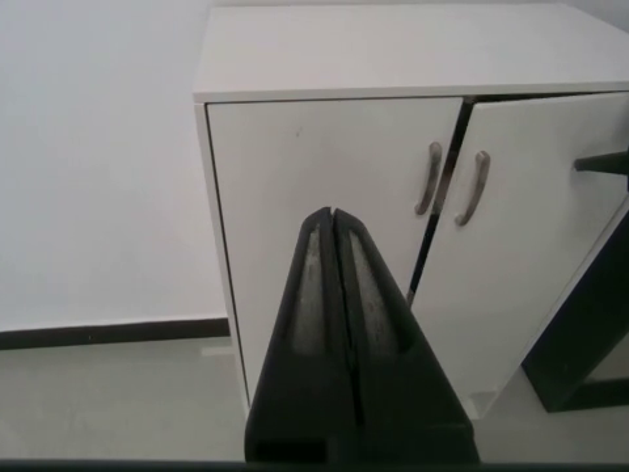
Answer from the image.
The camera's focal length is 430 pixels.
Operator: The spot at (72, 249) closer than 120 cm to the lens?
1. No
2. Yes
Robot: 2
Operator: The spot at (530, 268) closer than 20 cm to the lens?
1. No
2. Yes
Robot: 1
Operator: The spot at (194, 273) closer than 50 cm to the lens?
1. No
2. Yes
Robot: 1
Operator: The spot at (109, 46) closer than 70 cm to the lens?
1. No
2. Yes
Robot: 2
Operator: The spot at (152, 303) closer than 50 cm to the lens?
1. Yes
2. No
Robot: 2
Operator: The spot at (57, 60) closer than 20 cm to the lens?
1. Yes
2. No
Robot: 2
